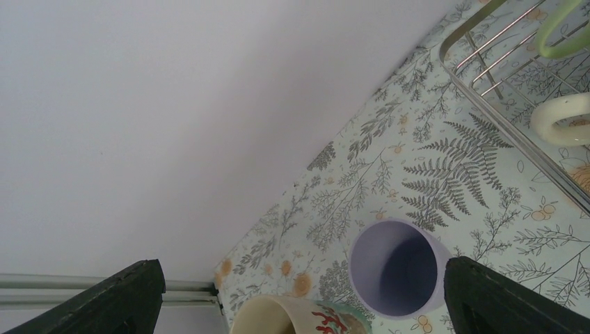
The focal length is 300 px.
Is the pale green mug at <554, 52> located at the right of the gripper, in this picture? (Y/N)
Y

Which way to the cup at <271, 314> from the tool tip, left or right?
left

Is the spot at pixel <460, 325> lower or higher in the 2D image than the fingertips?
lower

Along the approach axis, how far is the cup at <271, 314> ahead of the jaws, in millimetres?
128

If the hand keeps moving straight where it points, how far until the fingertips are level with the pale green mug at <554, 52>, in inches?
8.8

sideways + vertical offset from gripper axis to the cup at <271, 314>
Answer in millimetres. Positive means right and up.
[-27, -179]

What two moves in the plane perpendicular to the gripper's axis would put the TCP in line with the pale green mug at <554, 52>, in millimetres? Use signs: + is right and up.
[231, 51]

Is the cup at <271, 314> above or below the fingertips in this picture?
below

